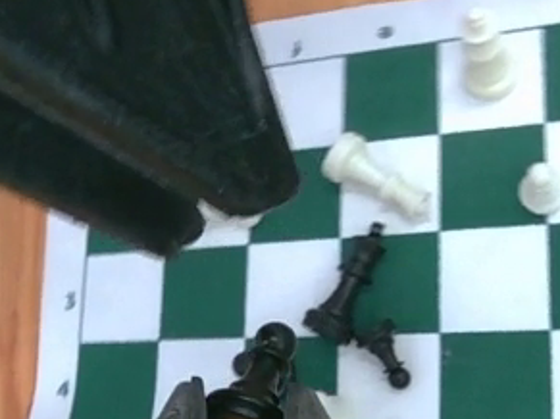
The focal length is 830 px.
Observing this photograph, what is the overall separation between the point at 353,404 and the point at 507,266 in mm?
72

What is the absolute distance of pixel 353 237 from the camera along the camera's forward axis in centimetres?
31.2

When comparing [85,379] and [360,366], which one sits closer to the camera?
[360,366]

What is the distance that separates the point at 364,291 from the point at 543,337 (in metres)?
0.065

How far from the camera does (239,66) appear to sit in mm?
126

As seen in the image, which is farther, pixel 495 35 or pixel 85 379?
pixel 85 379

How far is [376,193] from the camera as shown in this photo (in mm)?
314

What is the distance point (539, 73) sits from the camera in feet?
1.005

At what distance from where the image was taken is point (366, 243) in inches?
11.85

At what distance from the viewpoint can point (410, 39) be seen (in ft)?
1.077

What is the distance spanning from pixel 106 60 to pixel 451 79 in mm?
222

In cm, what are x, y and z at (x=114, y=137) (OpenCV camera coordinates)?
(-2.3, -1.0, 11.8)

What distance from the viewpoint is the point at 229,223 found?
33.2 cm

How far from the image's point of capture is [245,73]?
12.7 cm

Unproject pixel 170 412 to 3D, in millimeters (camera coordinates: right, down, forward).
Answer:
(-17, 31, 122)

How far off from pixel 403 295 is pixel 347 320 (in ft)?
0.075

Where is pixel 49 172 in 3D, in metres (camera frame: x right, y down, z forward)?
(-0.042, -0.007, 0.153)

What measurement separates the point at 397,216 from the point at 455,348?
5.4 cm

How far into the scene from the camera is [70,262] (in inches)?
13.89

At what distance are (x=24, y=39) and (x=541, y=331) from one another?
21.8cm
